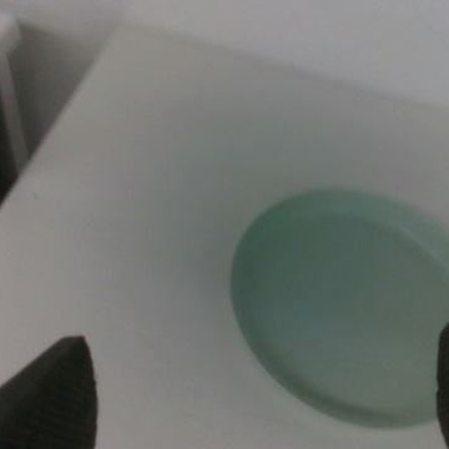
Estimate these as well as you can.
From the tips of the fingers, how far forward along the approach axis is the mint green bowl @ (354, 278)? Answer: 26.4 cm.
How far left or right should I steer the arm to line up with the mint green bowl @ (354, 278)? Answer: Right 7.0 cm.
